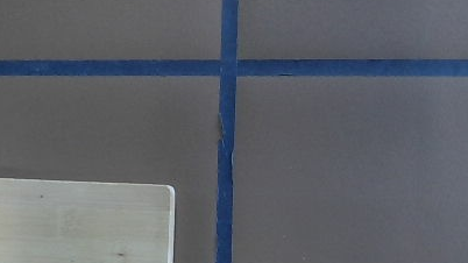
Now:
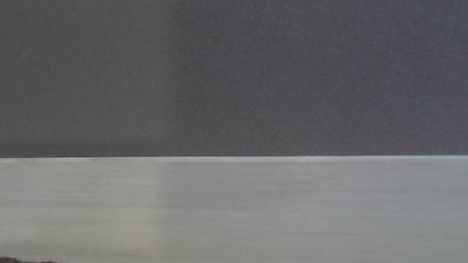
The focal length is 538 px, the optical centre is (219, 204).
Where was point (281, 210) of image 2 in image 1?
out of view
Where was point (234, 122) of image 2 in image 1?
out of view
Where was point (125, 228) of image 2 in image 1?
out of view
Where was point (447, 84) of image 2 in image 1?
[35, 143]
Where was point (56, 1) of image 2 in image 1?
out of view
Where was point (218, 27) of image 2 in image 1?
out of view
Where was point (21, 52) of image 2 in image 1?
out of view
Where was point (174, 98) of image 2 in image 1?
out of view
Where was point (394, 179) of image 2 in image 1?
out of view
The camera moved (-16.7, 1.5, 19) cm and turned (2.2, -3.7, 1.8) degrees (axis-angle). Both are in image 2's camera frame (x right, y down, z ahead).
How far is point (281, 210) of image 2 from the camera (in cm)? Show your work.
Match in image 1: out of view, so can't triangulate
Depth ≈ 16.0 cm
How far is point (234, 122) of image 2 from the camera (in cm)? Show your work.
Match in image 1: out of view, so can't triangulate
Depth ≈ 17.6 cm
